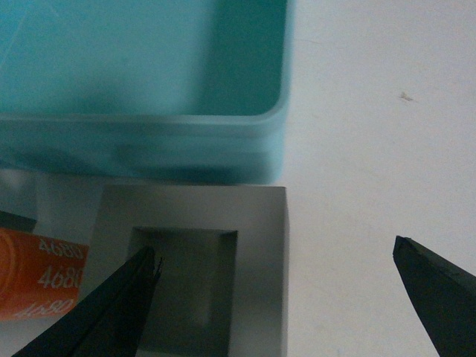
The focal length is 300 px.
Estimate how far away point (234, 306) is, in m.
0.119
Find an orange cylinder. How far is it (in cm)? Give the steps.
Pixel: (40, 267)
Edge pixels: (44, 236), (44, 315)
Apparent size = 315 − 236 = 79 px
True size ≈ 4.3 cm
Distance from the camera = focal length × true size / apparent size = 300 × 4.3 / 79 = 16.3 cm
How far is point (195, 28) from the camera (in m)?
0.283
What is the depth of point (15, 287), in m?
0.139
